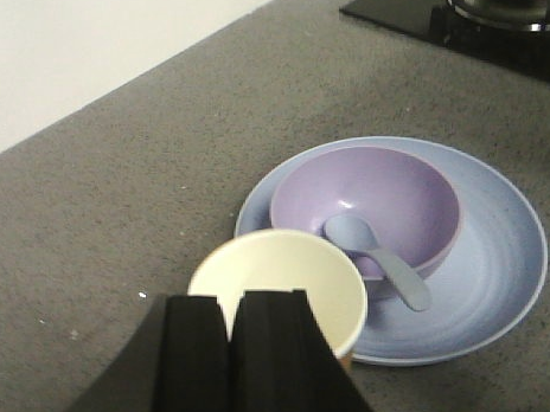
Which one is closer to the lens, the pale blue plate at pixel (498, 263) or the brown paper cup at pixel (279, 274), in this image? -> the brown paper cup
